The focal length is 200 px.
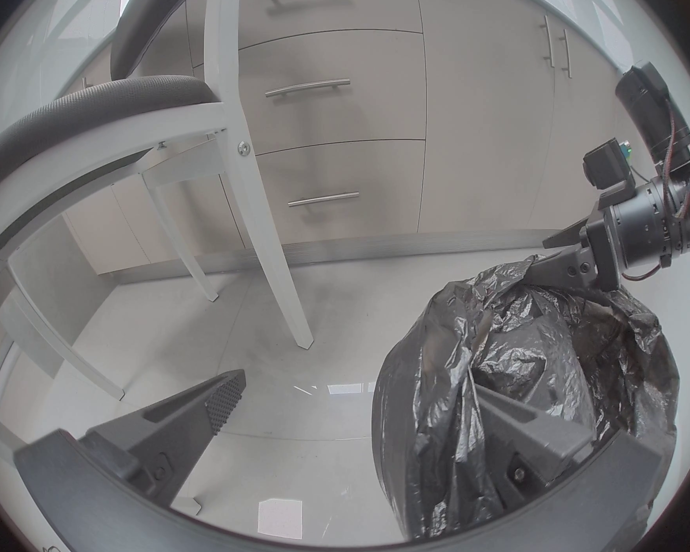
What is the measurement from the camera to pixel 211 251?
1.632ft

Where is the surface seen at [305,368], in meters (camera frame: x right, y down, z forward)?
(-0.073, 0.176, 0.361)

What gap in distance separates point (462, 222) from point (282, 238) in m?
0.470

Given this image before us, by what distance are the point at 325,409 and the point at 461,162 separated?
566mm

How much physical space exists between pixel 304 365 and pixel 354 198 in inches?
14.41

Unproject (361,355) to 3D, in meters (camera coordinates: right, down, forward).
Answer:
(0.032, 0.153, 0.377)

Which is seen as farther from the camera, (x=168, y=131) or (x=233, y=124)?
(x=233, y=124)

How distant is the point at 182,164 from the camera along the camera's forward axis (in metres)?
0.203

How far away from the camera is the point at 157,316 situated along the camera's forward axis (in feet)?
1.544

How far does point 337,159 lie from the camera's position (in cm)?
38.2

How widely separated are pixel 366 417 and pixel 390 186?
0.452m

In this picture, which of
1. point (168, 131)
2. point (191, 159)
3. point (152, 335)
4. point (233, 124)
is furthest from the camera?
point (152, 335)

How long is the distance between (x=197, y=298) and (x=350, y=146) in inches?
23.18

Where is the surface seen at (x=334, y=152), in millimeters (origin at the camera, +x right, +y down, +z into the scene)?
(-19, -249, 372)

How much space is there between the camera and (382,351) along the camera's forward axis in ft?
1.248

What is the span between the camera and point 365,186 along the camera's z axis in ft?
1.383

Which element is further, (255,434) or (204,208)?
(204,208)

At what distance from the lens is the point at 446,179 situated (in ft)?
1.360

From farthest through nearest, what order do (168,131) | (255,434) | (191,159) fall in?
(255,434)
(191,159)
(168,131)

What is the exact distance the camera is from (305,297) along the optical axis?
1.670 ft

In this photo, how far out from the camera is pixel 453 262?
57.8 cm

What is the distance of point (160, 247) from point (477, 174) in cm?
87.8
